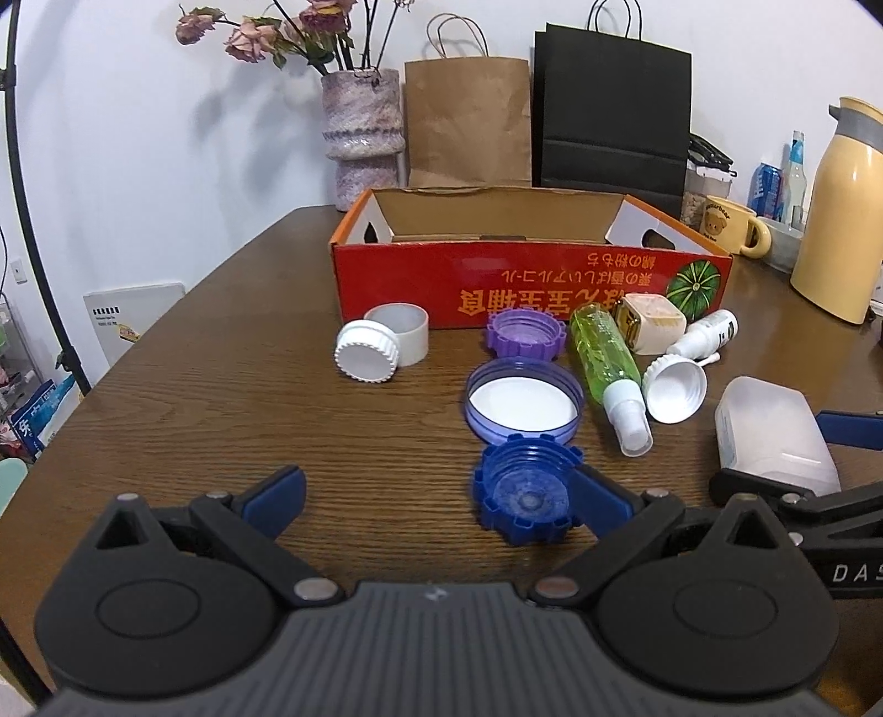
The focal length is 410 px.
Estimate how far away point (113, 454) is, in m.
0.203
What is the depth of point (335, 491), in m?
0.192
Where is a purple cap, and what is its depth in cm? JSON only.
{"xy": [527, 333], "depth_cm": 27.5}
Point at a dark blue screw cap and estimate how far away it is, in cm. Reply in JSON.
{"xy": [524, 497], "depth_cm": 17.2}
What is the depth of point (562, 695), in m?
0.036
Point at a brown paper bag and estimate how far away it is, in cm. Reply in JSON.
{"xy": [469, 121], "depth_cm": 59.1}
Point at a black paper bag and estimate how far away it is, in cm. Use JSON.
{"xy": [612, 110], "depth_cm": 51.7}
